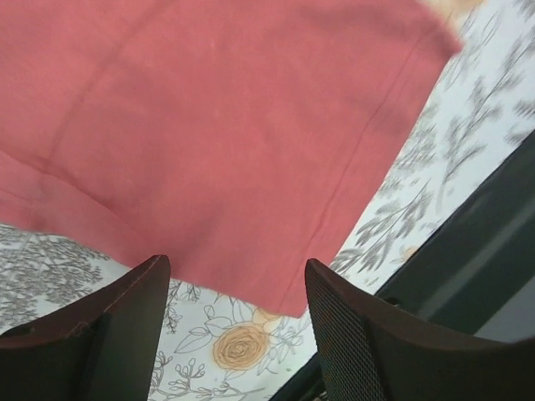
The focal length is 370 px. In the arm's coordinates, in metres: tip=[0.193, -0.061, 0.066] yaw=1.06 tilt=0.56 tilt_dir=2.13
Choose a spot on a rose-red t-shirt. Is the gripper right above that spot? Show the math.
Rose-red t-shirt: at (221, 133)
Where the gripper would land: (203, 213)
Error right in the image ≈ 0.010 m
Error up in the image ≈ 0.043 m
Image right, in the arm's axes = (cos(yaw), sin(yaw)) = (cos(1.06), sin(1.06)) = (0.489, 0.872)
Image up, in the arm's axes = (-sin(yaw), cos(yaw)) = (-0.872, 0.489)
Move = error right · image right + error up · image up = 0.010 · (0.489, 0.872) + 0.043 · (-0.872, 0.489) = (-0.033, 0.030) m
Target = tip + move = (0.193, -0.061) + (-0.033, 0.030) = (0.160, -0.031) m
Length of the move = √((-0.033)² + 0.030²) = 0.045 m
Lined up (within 0.02 m)? 0.045 ≥ 0.02, so no
